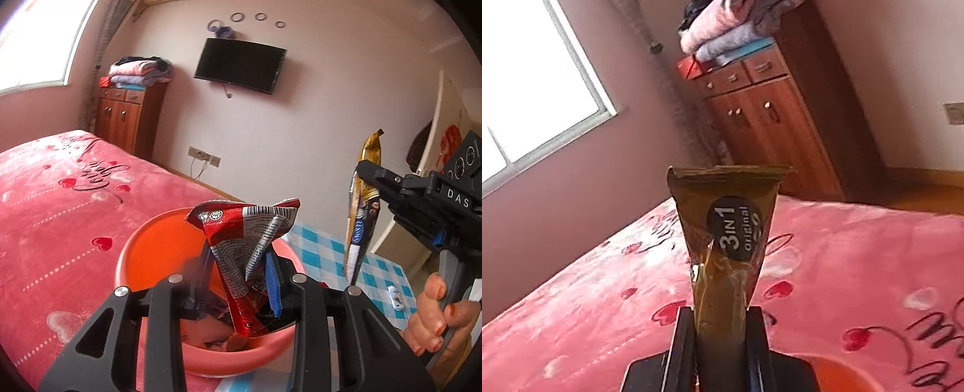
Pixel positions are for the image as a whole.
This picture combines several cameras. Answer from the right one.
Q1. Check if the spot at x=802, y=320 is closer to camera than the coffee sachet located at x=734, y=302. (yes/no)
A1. no

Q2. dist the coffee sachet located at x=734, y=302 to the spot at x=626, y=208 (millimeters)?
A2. about 2619mm

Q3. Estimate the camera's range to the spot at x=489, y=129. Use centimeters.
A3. about 235.6cm

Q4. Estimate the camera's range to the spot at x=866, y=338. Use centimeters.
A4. about 59.2cm

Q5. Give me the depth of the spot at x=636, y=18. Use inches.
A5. about 99.1in

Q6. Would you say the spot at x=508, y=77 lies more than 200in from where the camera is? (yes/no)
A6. no

